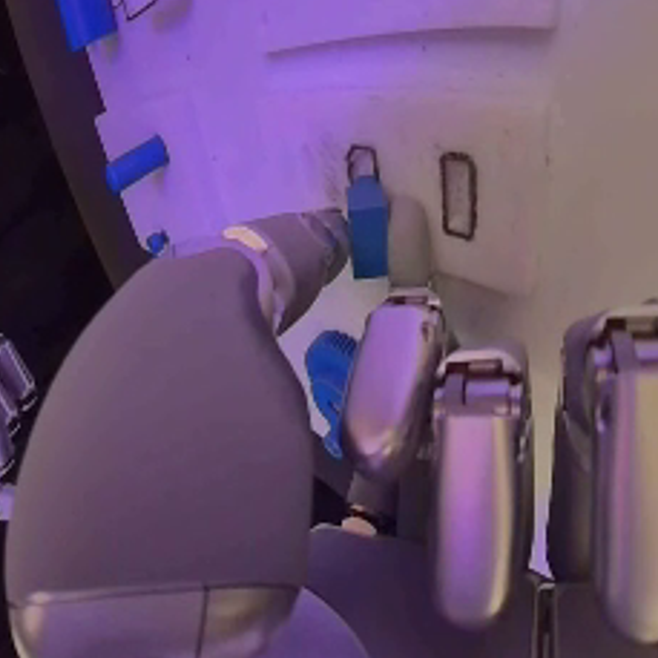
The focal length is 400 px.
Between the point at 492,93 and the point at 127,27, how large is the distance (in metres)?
0.218

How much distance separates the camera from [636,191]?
0.086m

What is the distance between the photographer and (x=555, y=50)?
82 millimetres

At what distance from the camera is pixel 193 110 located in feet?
0.622

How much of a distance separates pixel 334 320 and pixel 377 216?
3.42 inches

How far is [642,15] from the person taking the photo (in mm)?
64

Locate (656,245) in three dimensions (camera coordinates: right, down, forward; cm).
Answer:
(9.5, -1.8, 8.9)

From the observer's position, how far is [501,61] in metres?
0.093

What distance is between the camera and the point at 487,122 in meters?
0.103

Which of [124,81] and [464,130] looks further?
[124,81]

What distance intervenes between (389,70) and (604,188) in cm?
7.2

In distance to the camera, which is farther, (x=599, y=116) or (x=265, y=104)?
(x=265, y=104)

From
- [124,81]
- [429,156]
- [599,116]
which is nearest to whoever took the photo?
[599,116]

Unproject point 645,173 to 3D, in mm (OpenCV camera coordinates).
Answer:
(86, -33, 82)

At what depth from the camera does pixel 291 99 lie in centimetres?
14.6

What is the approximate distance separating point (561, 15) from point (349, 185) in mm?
89

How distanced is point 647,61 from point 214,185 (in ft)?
0.662

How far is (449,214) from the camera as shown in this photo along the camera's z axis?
125 mm

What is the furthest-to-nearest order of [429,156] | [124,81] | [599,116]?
[124,81], [429,156], [599,116]

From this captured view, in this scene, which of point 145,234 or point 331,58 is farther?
point 145,234

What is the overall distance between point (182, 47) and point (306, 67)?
0.086 m

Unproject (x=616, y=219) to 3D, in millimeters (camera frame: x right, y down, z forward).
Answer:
(83, -25, 94)

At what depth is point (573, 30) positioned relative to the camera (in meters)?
0.077
